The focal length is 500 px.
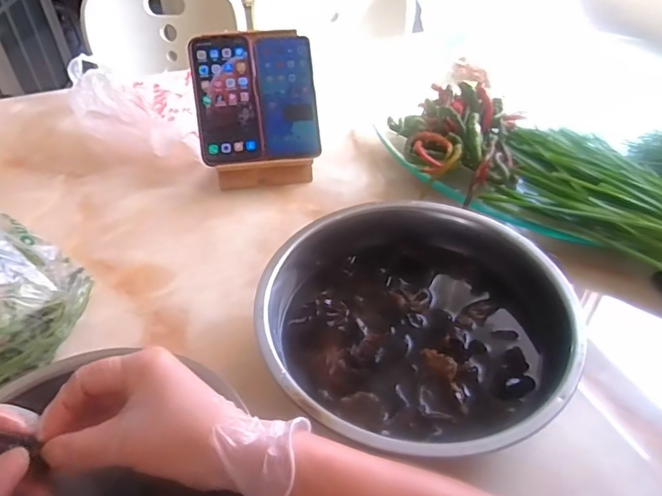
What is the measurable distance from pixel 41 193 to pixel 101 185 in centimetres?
7.6

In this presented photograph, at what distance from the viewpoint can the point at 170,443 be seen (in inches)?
10.30

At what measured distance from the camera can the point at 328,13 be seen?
4.573ft

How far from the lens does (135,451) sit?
0.261m

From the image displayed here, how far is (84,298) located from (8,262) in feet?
0.255

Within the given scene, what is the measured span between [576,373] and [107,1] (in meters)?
1.293

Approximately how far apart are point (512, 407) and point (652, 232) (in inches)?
10.63

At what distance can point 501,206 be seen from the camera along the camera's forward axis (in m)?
0.613

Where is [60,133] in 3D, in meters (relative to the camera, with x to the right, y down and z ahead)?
(-0.434, -0.185, 0.803)

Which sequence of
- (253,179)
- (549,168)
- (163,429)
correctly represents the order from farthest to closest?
(253,179) > (549,168) > (163,429)

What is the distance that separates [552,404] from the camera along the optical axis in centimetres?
34.8

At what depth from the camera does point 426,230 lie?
500mm

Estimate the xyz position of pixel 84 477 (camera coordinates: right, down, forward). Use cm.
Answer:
(-19.0, 17.7, 38.5)

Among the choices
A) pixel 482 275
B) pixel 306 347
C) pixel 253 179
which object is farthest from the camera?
pixel 253 179

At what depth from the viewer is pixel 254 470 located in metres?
0.265

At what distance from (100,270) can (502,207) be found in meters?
0.479

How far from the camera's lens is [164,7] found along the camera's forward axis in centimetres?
121.8

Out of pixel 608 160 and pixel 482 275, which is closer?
pixel 482 275

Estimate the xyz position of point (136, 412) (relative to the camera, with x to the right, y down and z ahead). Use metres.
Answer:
(-0.106, 0.090, 0.272)

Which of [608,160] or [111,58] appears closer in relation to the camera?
[608,160]

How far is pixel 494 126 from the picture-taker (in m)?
0.673

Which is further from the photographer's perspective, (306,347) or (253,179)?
(253,179)

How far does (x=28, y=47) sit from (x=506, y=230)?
270.0cm
